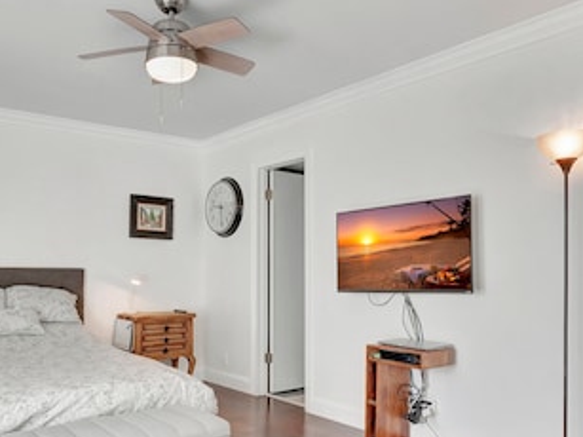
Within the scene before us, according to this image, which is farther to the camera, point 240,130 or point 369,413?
point 240,130

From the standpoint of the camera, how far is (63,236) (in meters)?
4.98

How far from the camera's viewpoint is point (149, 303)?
550 cm

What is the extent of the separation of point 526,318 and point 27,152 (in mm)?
4118

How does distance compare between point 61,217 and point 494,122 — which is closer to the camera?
point 494,122

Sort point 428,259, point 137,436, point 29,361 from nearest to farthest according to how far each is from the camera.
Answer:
point 137,436
point 29,361
point 428,259

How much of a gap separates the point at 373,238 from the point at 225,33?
1.97 m

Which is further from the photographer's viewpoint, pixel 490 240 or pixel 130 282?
pixel 130 282

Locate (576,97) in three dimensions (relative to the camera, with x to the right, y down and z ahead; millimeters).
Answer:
(1483, -616, 3268)

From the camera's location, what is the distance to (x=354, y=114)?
444 cm

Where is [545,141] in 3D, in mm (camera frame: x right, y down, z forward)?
(1272, -372, 3095)

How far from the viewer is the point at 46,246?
4868 mm

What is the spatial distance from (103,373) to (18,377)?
447mm

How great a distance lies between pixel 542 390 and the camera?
3.22m

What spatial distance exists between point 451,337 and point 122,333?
292 centimetres

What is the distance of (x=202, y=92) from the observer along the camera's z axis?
14.4ft

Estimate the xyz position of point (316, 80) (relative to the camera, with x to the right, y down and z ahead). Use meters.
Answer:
(0.15, -0.97, 4.22)

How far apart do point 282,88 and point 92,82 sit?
4.58 ft

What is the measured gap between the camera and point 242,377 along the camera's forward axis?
5.39 meters

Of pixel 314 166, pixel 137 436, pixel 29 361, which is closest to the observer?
pixel 137 436

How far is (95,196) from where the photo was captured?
522 cm

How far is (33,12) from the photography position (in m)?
2.98

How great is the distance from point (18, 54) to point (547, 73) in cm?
314
